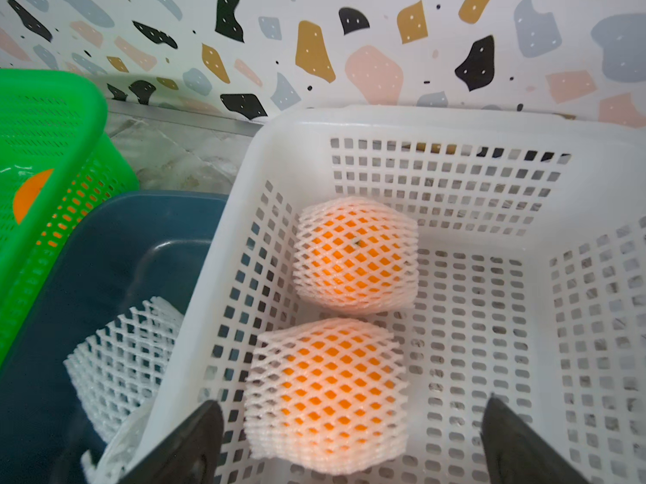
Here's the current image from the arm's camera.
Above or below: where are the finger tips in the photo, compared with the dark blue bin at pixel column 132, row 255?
Below
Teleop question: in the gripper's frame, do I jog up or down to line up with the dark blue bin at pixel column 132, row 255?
Down
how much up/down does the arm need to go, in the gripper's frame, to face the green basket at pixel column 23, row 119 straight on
Up: 6.7 centimetres
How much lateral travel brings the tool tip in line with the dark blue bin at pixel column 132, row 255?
Left: 20.7 centimetres
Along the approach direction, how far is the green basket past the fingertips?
Around 25.1 centimetres
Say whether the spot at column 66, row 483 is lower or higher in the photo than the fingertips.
Lower
